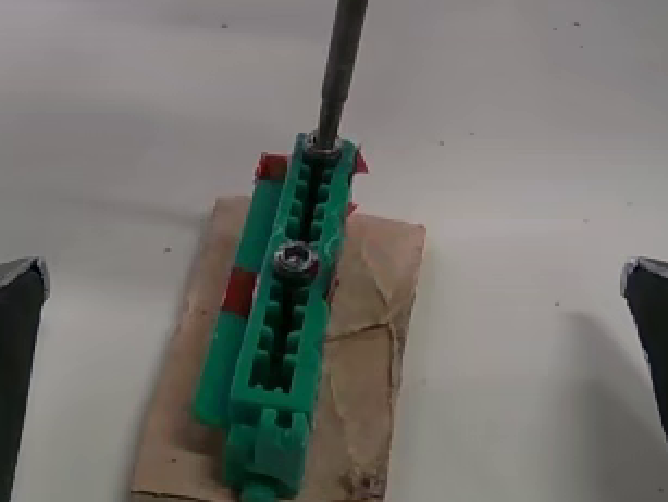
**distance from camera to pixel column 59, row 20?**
16.1 centimetres.

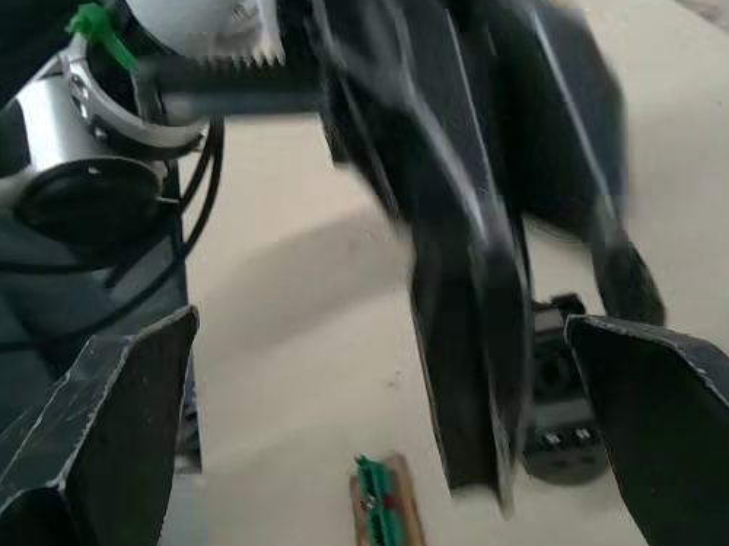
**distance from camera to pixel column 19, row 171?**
24.6 centimetres.

